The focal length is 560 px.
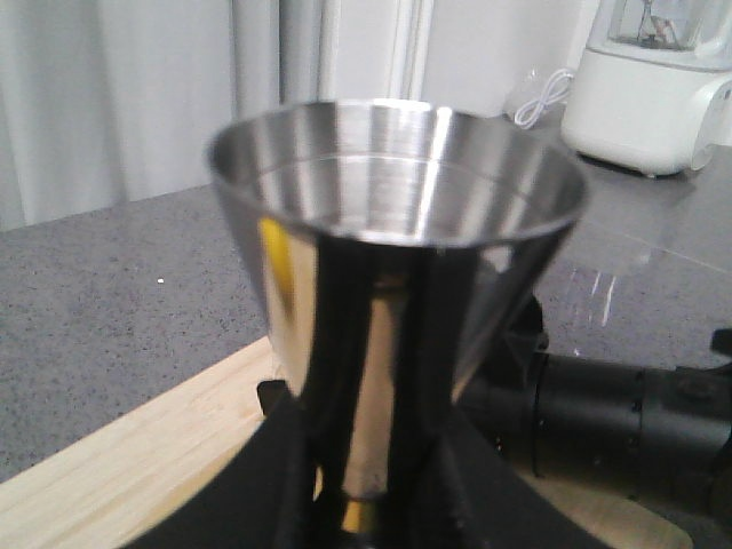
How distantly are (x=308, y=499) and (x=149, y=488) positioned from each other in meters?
0.259

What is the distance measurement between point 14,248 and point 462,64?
0.717m

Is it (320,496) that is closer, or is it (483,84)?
(320,496)

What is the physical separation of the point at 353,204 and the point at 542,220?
0.035m

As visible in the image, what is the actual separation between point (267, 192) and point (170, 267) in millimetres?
446

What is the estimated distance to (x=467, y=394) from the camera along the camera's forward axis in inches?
9.84

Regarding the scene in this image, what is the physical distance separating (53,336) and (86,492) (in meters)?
0.165

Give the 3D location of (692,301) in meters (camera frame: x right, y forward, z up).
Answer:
(0.311, 0.544, -0.048)

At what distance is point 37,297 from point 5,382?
99mm

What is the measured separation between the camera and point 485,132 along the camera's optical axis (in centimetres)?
9.8

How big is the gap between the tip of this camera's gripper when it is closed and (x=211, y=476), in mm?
218

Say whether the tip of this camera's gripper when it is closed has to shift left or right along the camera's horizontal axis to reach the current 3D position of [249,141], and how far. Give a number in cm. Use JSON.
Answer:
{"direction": "left", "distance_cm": 1.8}

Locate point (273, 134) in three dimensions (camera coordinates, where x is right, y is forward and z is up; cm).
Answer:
(-1.5, 9.4, 2.0)

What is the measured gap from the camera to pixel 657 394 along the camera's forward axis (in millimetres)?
223

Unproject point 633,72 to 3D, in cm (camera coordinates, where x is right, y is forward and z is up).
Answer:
(38.1, 81.4, 25.6)

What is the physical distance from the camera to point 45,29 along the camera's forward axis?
19.44 inches

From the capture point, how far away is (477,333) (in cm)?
6.6

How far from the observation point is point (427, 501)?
72 mm

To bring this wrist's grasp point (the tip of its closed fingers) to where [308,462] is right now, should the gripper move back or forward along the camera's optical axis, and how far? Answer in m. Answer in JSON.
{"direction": "back", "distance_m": 0.038}

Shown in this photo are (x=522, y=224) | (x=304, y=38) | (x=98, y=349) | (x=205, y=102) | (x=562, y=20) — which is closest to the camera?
(x=522, y=224)

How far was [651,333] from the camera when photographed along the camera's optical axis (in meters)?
0.490

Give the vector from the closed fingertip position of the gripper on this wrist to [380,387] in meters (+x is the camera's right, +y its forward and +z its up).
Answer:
(0.002, -0.047, 0.016)

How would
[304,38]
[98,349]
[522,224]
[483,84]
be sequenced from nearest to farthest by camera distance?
[522,224]
[98,349]
[304,38]
[483,84]

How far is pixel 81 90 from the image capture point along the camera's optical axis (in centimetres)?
54.6

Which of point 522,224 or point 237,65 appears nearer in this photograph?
point 522,224

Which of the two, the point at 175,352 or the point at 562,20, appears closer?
the point at 175,352

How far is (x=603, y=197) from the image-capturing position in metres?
0.763
